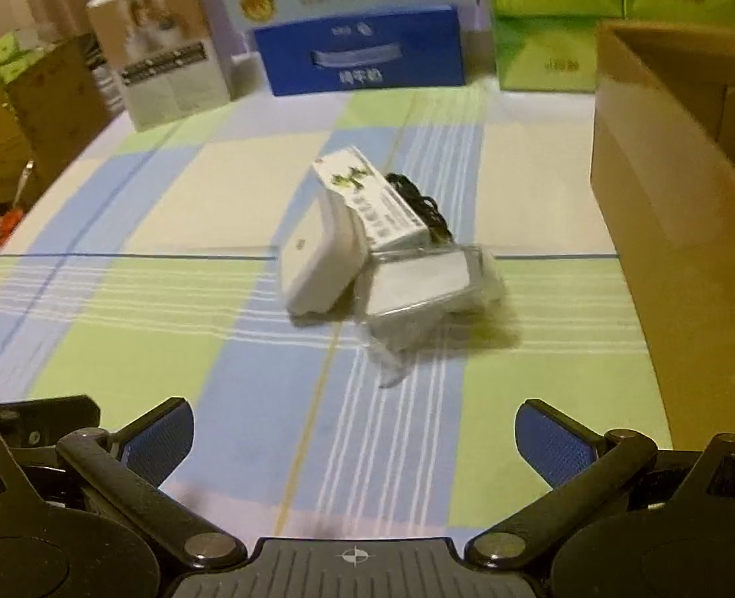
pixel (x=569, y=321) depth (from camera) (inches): 10.4
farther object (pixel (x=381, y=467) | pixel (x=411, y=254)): pixel (x=411, y=254)
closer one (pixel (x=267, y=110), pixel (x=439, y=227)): pixel (x=439, y=227)
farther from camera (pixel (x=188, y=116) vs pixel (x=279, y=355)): pixel (x=188, y=116)
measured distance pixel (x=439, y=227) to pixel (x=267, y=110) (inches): 12.4
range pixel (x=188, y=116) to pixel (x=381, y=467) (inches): 19.9
